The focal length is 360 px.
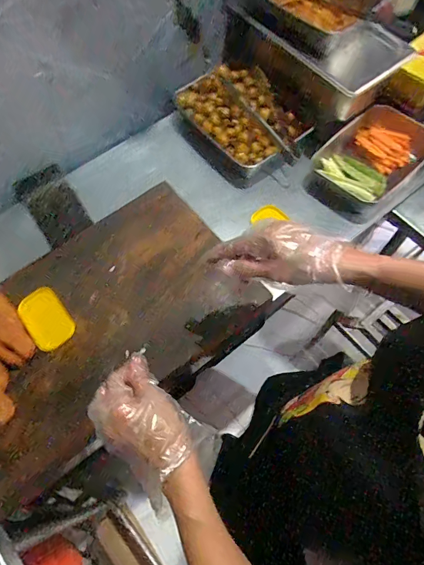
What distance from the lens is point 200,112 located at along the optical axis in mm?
758

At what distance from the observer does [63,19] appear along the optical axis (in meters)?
0.567

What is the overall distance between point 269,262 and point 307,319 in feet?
3.487

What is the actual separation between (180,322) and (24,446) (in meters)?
0.286

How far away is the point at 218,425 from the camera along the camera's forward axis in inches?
50.28

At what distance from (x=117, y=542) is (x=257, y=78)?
1.293 metres

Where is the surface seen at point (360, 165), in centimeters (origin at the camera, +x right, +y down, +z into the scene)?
(29.3, -23.1, 71.7)

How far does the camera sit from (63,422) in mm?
509

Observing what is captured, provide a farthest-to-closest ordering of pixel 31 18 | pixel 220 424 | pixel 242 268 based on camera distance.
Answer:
pixel 220 424, pixel 31 18, pixel 242 268

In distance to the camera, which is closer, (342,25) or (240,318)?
(240,318)

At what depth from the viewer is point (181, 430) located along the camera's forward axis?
35.8 centimetres

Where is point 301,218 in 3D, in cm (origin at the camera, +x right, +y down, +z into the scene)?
(17.7, -12.7, 71.4)

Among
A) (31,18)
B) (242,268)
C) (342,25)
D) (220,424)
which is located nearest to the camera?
(242,268)

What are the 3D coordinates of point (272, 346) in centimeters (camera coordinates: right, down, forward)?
(24.8, 26.7, 145.6)

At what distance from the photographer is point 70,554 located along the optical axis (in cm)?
93.6

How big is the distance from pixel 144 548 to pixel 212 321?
919 mm

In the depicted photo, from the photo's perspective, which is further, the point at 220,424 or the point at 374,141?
the point at 220,424

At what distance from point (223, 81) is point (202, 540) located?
0.783 metres

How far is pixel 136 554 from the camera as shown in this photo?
103.4 centimetres

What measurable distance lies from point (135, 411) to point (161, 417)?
0.027 meters

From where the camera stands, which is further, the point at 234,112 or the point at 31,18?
the point at 234,112

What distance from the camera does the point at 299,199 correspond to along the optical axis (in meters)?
0.703

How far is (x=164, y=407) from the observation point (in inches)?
14.51
